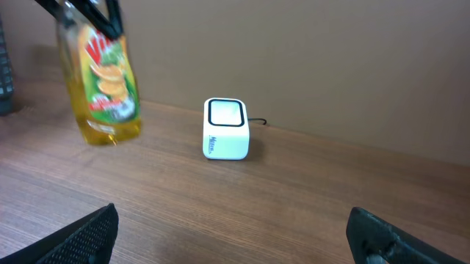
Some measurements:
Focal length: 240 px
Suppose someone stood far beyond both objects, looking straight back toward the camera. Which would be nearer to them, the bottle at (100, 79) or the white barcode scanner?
the white barcode scanner

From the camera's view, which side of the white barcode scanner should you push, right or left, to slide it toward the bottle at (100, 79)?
right

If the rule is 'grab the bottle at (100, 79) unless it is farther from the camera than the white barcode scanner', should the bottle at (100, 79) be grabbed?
yes

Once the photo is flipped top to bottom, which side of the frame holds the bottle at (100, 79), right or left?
left

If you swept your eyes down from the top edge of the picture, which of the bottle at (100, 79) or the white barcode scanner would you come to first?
the bottle

